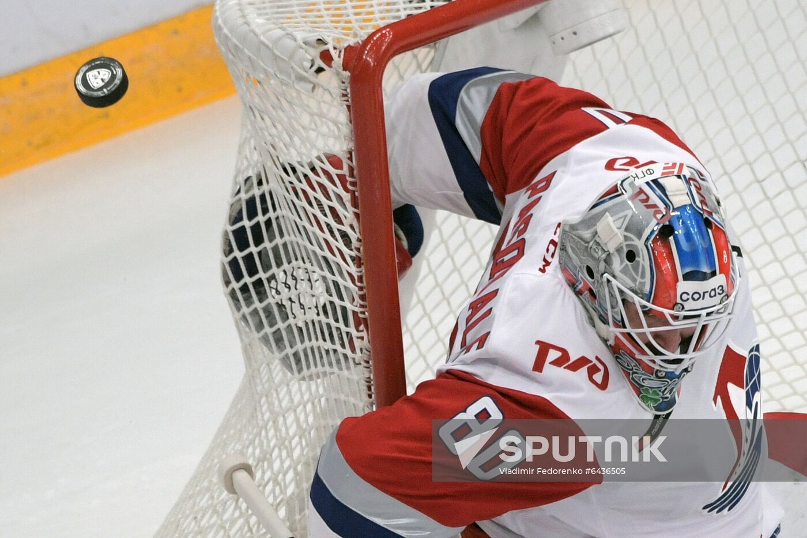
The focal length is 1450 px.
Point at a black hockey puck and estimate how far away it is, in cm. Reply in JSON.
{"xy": [101, 82], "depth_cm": 207.5}
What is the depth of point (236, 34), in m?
1.303
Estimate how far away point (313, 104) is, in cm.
125.7
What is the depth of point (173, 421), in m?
1.891
